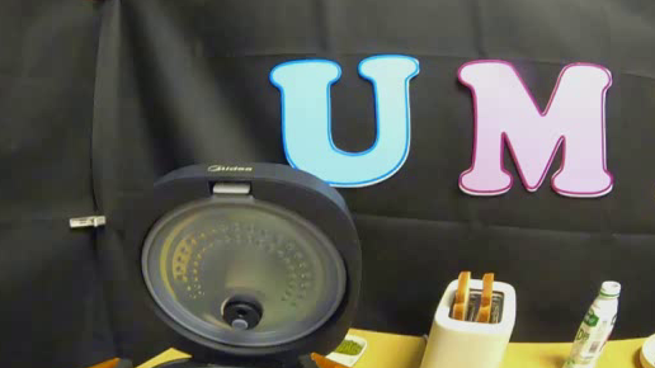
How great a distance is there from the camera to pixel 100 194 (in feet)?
3.137

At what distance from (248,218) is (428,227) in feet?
1.900

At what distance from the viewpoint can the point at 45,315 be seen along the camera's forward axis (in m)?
0.777

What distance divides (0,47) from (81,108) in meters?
0.299

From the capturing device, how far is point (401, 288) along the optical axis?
870 mm

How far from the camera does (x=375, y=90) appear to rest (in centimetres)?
85.1

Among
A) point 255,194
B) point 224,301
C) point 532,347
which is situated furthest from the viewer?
point 532,347

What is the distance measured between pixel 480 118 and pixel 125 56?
35.99 inches

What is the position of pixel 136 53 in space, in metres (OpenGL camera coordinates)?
(-0.493, 0.402, -0.944)

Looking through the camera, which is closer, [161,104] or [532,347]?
[532,347]

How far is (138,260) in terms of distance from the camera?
36.9cm

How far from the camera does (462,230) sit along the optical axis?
32.87 inches

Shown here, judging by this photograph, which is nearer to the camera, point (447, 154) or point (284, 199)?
point (284, 199)

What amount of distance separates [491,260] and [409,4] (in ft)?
2.122

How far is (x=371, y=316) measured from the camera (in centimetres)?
88.6

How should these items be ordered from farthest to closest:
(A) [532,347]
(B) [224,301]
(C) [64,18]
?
1. (C) [64,18]
2. (A) [532,347]
3. (B) [224,301]

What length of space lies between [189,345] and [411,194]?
1.919 feet

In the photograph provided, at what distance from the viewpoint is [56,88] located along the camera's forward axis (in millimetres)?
818

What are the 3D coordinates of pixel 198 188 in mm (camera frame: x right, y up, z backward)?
(-108, -5, -330)

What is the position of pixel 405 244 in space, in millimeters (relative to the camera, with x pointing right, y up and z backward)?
(173, -145, -864)

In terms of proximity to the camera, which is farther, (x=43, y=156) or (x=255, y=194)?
(x=43, y=156)

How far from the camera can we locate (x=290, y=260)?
1.245 ft

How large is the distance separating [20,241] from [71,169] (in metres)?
0.257
